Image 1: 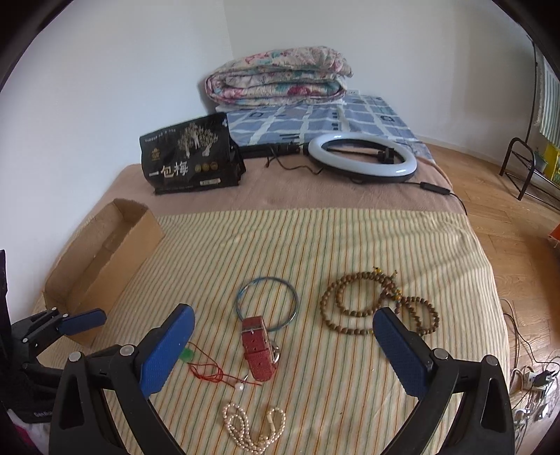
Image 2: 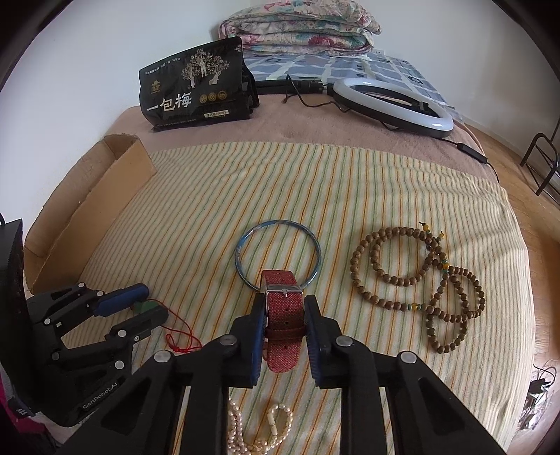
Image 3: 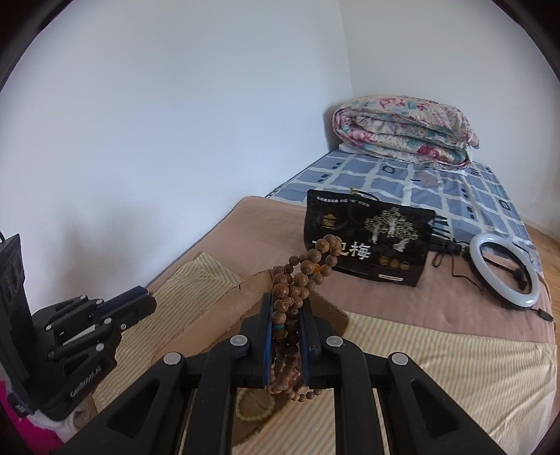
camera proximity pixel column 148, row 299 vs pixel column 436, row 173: pixel column 148, row 299
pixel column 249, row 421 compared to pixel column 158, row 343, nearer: pixel column 249, row 421
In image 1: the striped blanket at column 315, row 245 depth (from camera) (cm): 28.6
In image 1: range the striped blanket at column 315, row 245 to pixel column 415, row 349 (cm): 22.4
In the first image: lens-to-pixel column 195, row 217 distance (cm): 36.1
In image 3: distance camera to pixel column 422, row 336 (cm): 26.8
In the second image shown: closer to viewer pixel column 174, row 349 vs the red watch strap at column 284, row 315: red watch strap at column 284, row 315
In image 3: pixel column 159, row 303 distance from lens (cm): 39.3
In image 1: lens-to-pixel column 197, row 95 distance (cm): 89.5
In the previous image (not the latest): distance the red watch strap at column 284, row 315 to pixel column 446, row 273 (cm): 14.5
